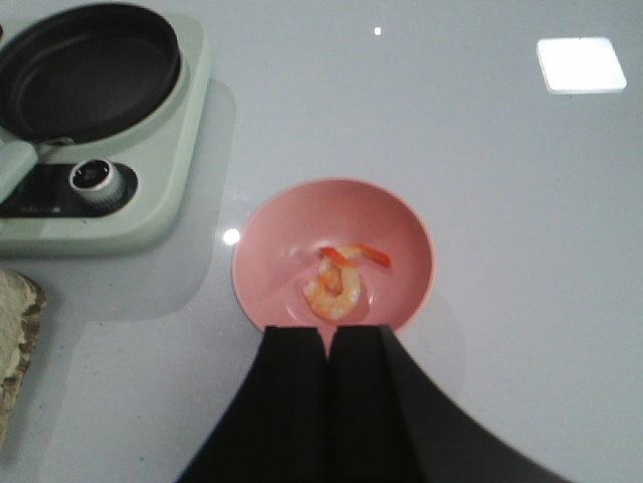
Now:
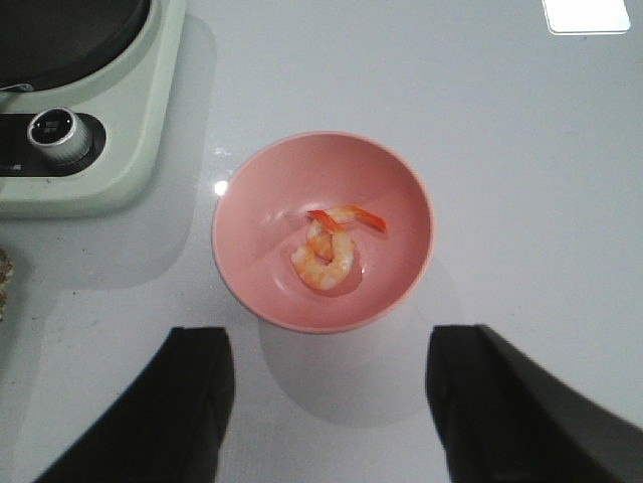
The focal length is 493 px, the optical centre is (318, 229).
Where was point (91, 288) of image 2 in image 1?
[118, 320]
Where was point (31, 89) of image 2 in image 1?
[72, 142]
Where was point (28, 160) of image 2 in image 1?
[67, 203]
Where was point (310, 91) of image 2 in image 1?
[321, 143]
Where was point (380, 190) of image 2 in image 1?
[384, 229]
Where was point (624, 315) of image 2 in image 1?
[617, 346]
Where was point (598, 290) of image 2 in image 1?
[591, 322]
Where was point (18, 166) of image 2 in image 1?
[57, 209]
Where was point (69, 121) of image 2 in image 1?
[107, 169]
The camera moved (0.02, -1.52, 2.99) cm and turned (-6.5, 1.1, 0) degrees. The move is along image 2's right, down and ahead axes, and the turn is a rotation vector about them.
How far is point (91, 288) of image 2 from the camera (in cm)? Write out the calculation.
Same point in image 1: (118, 320)
Lens distortion: small
Without the rotation = (118, 320) rotated by (6.5, -1.1, 0) degrees = (110, 264)
Disparity in y = 264 - 288 = -24 px
Pixels from centre = 264 - 229 = 35 px
Depth = (focal length * move down - pixels from centre * move ahead) / disparity = (493 * (-1.52) - 35 * 2.99) / (-24) = (-749.36 - 104.65) / (-24) = -854.01 / (-24) = 35.6 cm
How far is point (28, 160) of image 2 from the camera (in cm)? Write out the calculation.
Same point in image 1: (67, 203)
Lens distortion: small
Without the rotation = (67, 203) rotated by (6.5, -1.1, 0) degrees = (52, 146)
Disparity in x = 52 - 28 = 24 px
Pixels from centre = 52 - 318 = -266 px
Depth = (focal length * move right - pixels from centre * move ahead) / disparity = (493 * 0.02 - (-266) * 2.99) / 24 = (9.86 - (-795.34)) / 24 = 805.2 / 24 = 33.6 cm
